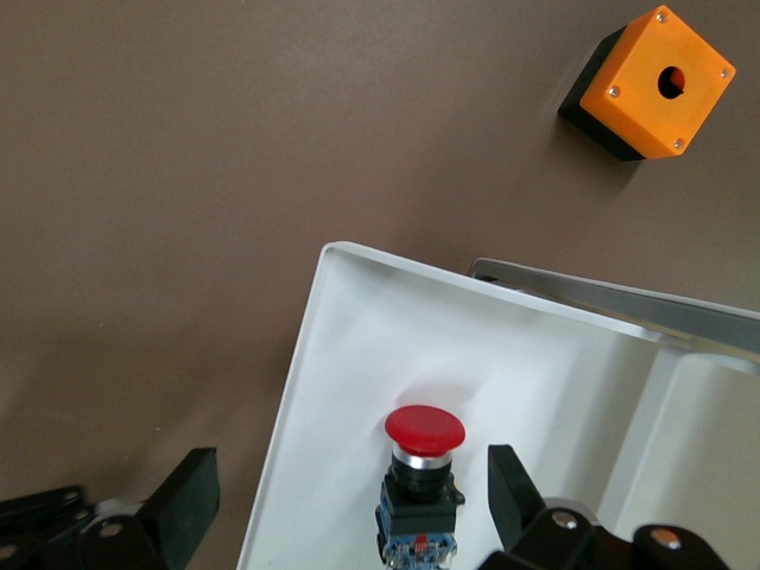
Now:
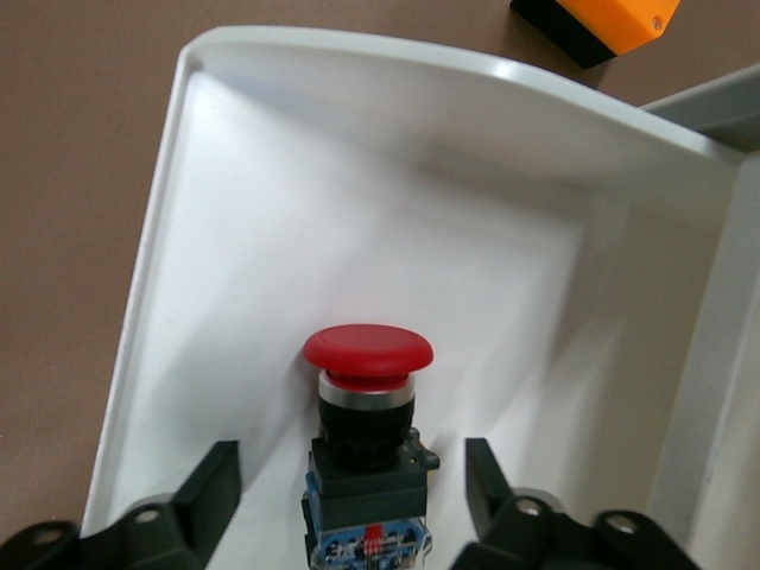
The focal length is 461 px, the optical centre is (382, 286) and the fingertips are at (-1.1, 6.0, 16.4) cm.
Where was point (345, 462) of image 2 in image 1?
[406, 495]
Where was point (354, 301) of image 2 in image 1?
[417, 388]
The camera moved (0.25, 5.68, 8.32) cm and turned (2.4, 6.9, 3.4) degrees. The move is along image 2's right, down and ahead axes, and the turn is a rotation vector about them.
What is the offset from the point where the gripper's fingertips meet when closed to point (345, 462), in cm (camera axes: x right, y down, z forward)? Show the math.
Same point in image 1: (406, 495)
Lens distortion: small
Without the rotation = (406, 495) rotated by (-2.4, -6.9, -3.4) degrees = (364, 518)
Disparity in y = 518 − 462 = 56 px
Pixels from centre = 518 − 286 = 232 px
Depth = (focal length × move down − pixels from centre × move ahead) ÷ disparity = (461 × 5.68 − 232 × 8.32) ÷ 56 = (2618.48 − 1930.24) ÷ 56 = 688.24 ÷ 56 = 12.3 cm
Right of the camera = (x − centre x) × depth ÷ focal length = (345 − 382) × 12.3 ÷ 461 = -1.0 cm
Down from the camera = (y − centre y) × depth ÷ focal length = (462 − 286) × 12.3 ÷ 461 = 4.7 cm
Offset = (right, down, depth) − fingertips = (-1.0, 4.7, 12.3) − (-1.1, 6.0, 16.4) = (0.1, -1.3, -4.1) cm
Between the fingers? maybe
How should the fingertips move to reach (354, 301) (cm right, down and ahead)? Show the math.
Same point in image 1: (417, 388)
Lens distortion: small
Without the rotation = (417, 388) rotated by (-2.4, -6.9, -3.4) degrees = (368, 408)
Disparity in y = 408 − 301 = 107 px
Pixels from centre = 408 − 286 = 122 px
Depth = (focal length × move down − pixels from centre × move ahead) ÷ disparity = (461 × 5.68 − 122 × 8.32) ÷ 107 = (2618.48 − 1015.04) ÷ 107 = 1603.44 ÷ 107 = 15.0 cm
Right of the camera = (x − centre x) × depth ÷ focal length = (354 − 382) × 15.0 ÷ 461 = -0.9 cm
Down from the camera = (y − centre y) × depth ÷ focal length = (301 − 286) × 15.0 ÷ 461 = 0.5 cm
Offset = (right, down, depth) − fingertips = (-0.9, 0.5, 15.0) − (-1.1, 6.0, 16.4) = (0.2, -5.5, -1.4) cm
Between the fingers? no
